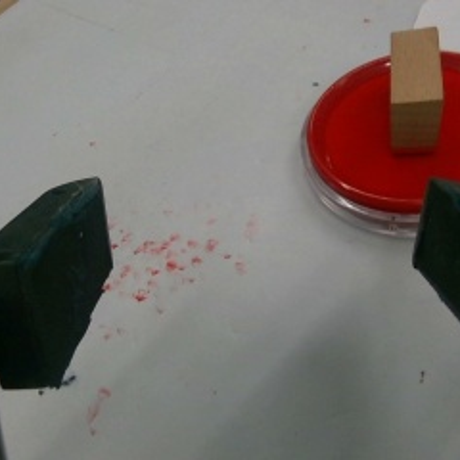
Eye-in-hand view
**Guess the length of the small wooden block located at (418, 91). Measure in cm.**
I'd say 4 centimetres.

